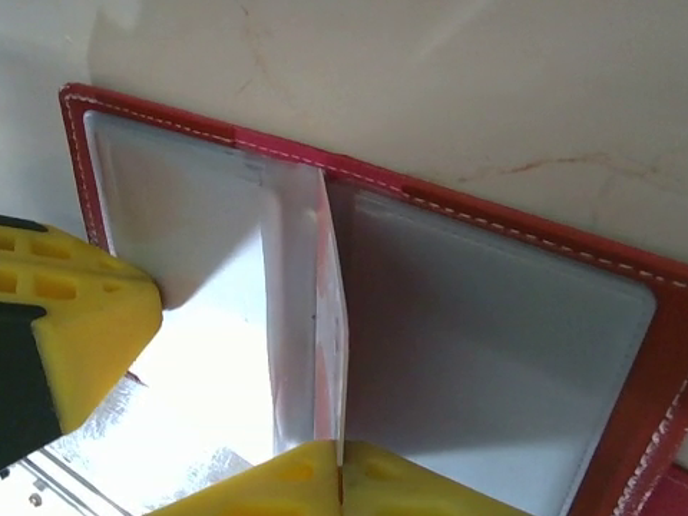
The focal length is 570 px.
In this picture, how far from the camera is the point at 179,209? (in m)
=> It's 0.147 m away.
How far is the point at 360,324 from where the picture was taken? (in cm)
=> Estimated at 12.8 cm.
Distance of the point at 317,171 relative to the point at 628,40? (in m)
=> Roughly 0.060 m in a straight line.
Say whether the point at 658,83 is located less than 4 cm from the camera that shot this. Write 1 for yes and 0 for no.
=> 0
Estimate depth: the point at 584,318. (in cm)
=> Around 9.9 cm.
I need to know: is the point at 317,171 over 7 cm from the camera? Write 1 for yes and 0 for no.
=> 1
